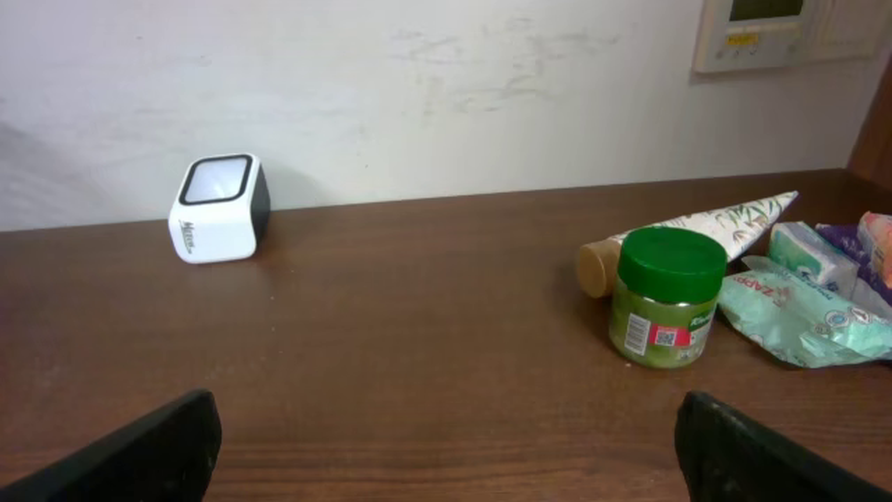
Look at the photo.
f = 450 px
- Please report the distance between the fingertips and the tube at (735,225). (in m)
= 0.419
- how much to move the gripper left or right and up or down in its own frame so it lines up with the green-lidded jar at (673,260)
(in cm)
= right by 15.1 / down by 5.8
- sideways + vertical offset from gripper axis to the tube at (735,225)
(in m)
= right by 0.267 / down by 0.079
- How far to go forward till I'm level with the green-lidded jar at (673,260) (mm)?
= 195
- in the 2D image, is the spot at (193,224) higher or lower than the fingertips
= higher
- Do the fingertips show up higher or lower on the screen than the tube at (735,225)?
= lower
